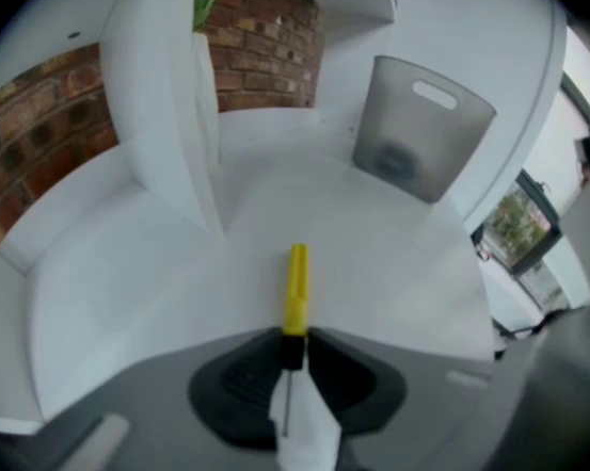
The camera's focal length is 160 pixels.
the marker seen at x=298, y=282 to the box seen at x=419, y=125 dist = 33.9 centimeters
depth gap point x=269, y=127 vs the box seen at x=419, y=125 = 21.1 centimeters
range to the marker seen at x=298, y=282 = 11.8 centimeters
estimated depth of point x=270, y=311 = 11.3 centimeters
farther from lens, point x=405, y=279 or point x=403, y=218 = point x=403, y=218
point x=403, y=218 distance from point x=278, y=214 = 19.8 centimeters
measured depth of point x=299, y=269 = 12.5 centimeters
